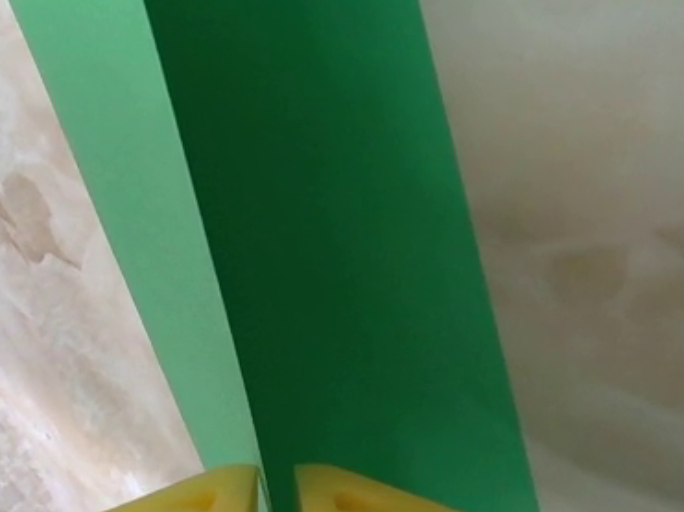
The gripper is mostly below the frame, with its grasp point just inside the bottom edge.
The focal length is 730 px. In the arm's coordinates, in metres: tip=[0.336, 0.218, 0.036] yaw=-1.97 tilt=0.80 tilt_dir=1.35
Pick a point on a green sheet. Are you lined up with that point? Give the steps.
Green sheet: at (218, 11)
Going straight down, the gripper lands at: (327, 454)
Offset right in the image: about -0.022 m
Offset up in the image: about 0.056 m
Image right, in the arm's axes = (cos(yaw), sin(yaw)) = (cos(-1.97), sin(-1.97)) = (-0.389, -0.921)
Image up, in the arm's axes = (-sin(yaw), cos(yaw)) = (0.921, -0.389)
Move = offset right * image right + offset up * image up = -0.022 * (-0.389, -0.921) + 0.056 * (0.921, -0.389) = (0.060, -0.002) m
New position = tip + move = (0.336, 0.218) + (0.060, -0.002) = (0.396, 0.216) m
Length of the move = sqrt(0.060^2 + (-0.002)^2) = 0.060 m
Lined up (within 0.02 m)? 0.060 >= 0.02, so no
